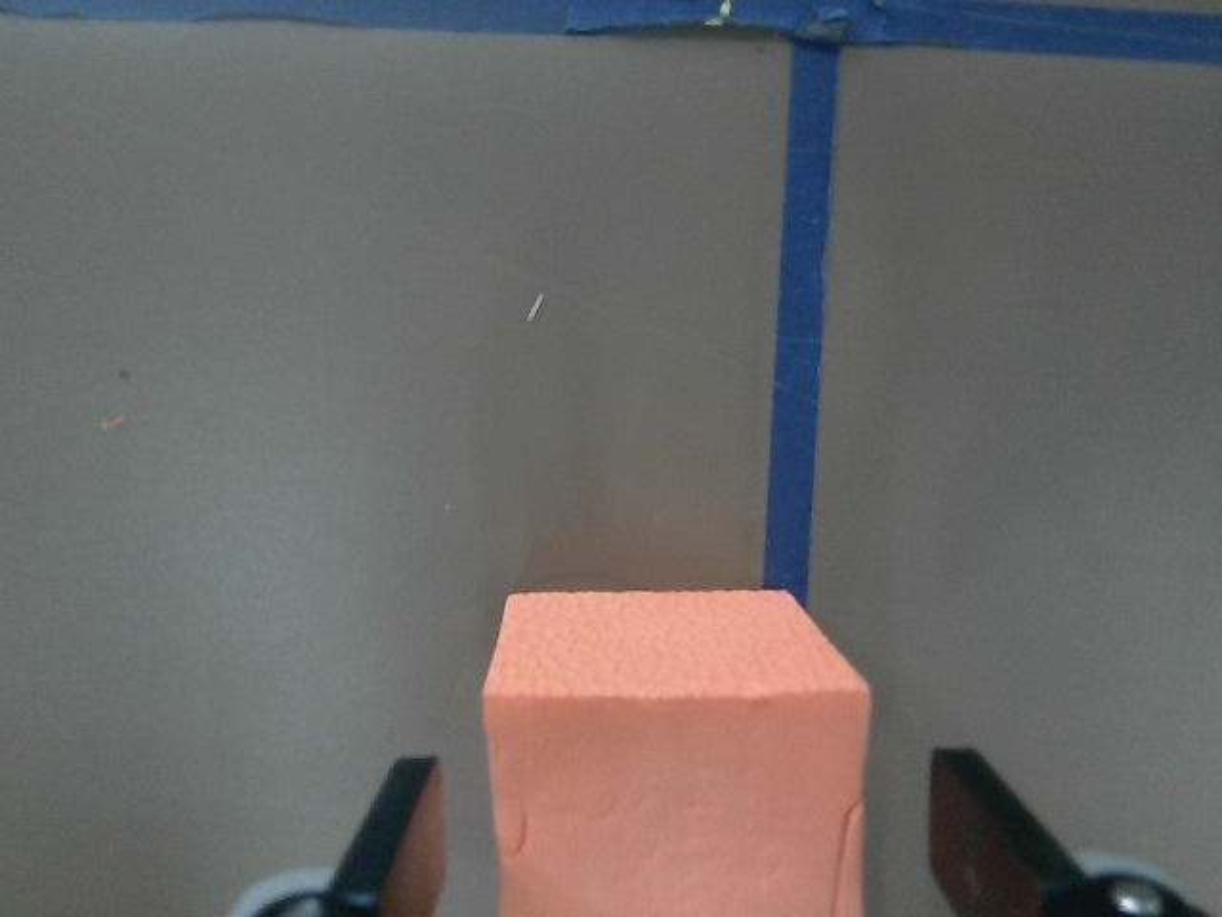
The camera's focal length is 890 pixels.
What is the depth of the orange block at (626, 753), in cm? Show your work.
Real span: about 6.1 cm
Opposite edges: (489, 753), (863, 753)
Span in the image = 863 - 489 = 374 px
Distance from the camera = focal length * real span / span in the image = 890 * 6.1 / 374 = 14.5 cm
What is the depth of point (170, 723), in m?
0.202
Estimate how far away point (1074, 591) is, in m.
0.206
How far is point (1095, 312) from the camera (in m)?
0.199
